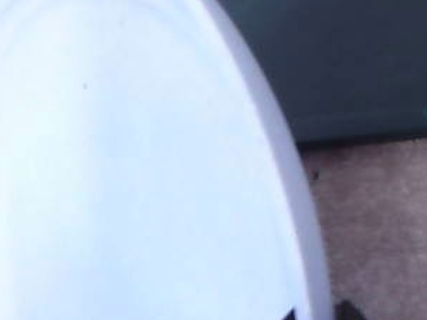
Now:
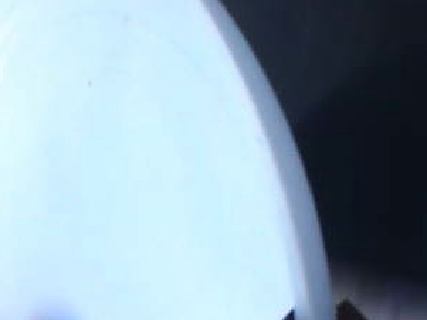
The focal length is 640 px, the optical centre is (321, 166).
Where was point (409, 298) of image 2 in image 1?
[325, 151]
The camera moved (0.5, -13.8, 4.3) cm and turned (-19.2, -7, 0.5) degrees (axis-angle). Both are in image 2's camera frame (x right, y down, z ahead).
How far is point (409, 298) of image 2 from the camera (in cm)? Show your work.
In image 1: (325, 151)
Lens distortion: small
Without the rotation = (325, 151) rotated by (19.2, 7, -0.5) degrees = (406, -76)
Disparity in y = -76 - 298 = -374 px
Pixels from centre = -76 - 166 = -242 px
Depth = (focal length · move down - pixels from centre · move ahead) / disparity = (640 · (-13.8) - (-242) · 4.3) / (-374) = (-8832 - (-1040.6)) / (-374) = -7791.4 / (-374) = 20.8 cm
